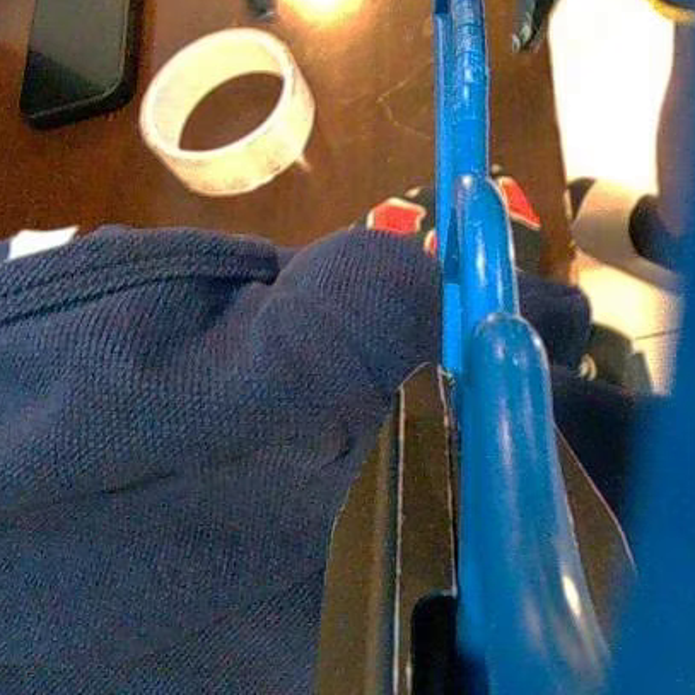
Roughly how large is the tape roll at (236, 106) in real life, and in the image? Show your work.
Actual size: about 8.1 cm
Opposite edges: (160, 157), (297, 67)
Size in pixels = sqrt((297 - 160)^2 + (157 - 67)^2) = 164 px
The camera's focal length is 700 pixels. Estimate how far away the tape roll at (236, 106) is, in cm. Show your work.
Distance from the camera = focal length * actual size / size in pixels = 700 * 8.1 / 164 = 34.6 cm
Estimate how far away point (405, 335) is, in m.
0.114
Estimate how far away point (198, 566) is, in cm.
10.4
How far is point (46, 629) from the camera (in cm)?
10.6
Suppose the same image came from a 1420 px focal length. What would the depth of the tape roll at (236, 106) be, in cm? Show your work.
Distance from the camera = focal length * actual size / size in pixels = 1420 * 8.1 / 164 = 70.1 cm
